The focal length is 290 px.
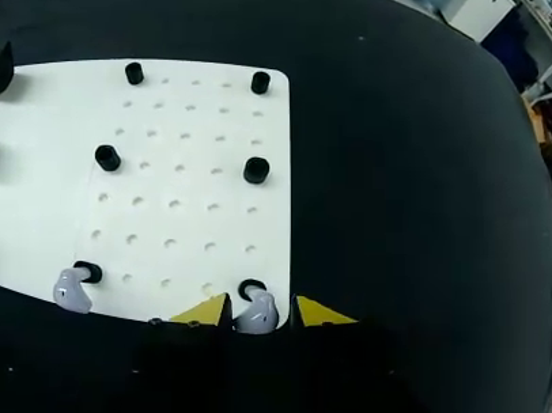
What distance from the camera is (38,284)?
0.111 metres

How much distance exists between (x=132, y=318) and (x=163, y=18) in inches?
8.80

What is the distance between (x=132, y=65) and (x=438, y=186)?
0.228 meters

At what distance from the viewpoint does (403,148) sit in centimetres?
19.5

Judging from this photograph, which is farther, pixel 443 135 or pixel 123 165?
pixel 443 135

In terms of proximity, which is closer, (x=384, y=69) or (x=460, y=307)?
(x=460, y=307)

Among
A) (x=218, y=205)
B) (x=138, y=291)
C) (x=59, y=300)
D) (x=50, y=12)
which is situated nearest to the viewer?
(x=59, y=300)

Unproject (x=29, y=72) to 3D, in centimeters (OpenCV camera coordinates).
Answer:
(-18.7, -9.9, 13.9)

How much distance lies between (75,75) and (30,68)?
5.3 cm

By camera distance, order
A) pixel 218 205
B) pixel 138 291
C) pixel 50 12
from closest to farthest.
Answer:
pixel 138 291 < pixel 218 205 < pixel 50 12

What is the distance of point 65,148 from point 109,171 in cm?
3.6

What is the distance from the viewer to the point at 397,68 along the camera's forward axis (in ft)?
0.740

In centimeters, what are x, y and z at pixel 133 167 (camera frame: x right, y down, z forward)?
(-7.7, -2.0, 14.1)

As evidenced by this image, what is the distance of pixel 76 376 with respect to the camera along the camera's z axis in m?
0.108

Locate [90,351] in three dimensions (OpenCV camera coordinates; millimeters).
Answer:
(-96, 79, 114)

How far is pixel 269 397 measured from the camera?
0.423ft

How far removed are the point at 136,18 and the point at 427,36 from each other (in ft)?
1.042

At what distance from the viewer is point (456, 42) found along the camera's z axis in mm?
284

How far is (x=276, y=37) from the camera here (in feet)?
0.666

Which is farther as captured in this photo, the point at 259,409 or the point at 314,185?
the point at 314,185

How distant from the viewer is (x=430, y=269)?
172 mm

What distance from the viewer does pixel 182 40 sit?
183 millimetres

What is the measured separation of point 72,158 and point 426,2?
267.7cm
